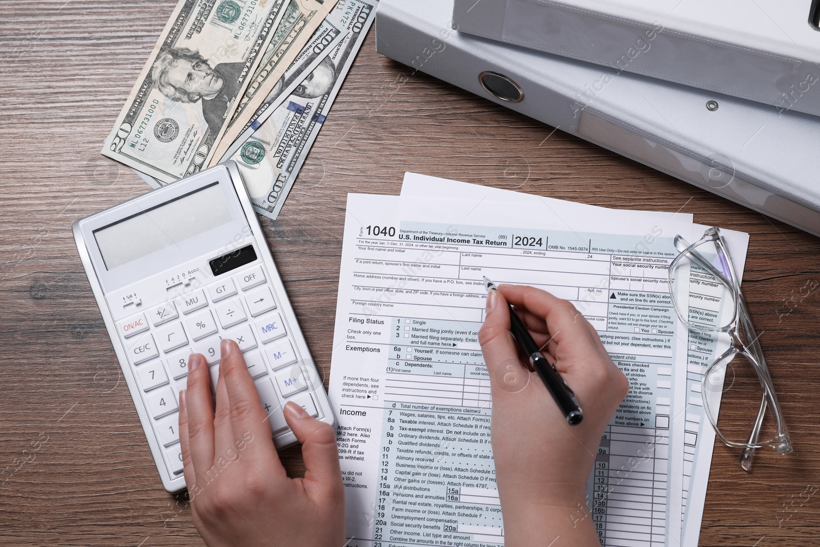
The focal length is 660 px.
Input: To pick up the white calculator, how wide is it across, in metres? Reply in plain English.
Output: Around 0.111m across.
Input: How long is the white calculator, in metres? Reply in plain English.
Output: 0.176m or so.
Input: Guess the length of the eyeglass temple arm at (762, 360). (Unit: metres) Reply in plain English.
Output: About 0.141m.
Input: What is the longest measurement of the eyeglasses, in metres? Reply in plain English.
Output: I'd say 0.151m.
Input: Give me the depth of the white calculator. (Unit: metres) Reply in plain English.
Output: Around 0.407m.
